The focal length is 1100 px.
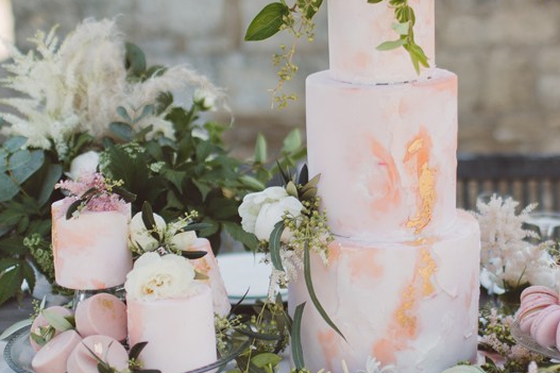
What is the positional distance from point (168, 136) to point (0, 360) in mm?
514

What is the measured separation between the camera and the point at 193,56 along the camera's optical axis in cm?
402

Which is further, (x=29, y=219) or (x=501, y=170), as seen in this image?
(x=501, y=170)

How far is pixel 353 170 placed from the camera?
141 cm

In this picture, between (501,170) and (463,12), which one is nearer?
(501,170)

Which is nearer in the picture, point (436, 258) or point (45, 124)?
point (436, 258)

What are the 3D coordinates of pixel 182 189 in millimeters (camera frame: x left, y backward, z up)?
(154, -1751, -5)

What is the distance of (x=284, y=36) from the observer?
12.7 feet

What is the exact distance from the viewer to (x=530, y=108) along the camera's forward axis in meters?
4.01

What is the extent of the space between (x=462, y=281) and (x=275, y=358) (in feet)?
0.88

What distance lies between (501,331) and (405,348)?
17cm

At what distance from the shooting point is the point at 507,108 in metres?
4.02

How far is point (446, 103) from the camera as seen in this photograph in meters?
1.41

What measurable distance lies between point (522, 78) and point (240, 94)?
3.36ft

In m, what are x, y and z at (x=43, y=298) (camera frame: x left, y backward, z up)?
(0.38, -1.79, -0.18)

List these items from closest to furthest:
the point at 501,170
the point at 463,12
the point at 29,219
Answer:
the point at 29,219 → the point at 501,170 → the point at 463,12

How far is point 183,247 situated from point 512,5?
2804 mm

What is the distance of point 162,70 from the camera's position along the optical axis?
77.9 inches

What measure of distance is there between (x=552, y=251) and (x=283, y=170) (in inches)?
14.8

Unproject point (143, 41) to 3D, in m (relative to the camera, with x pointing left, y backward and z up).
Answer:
(0.49, -4.01, 0.52)

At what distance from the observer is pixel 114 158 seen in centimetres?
164

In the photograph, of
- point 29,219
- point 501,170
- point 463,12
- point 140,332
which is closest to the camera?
point 140,332

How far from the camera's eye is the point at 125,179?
1.66m
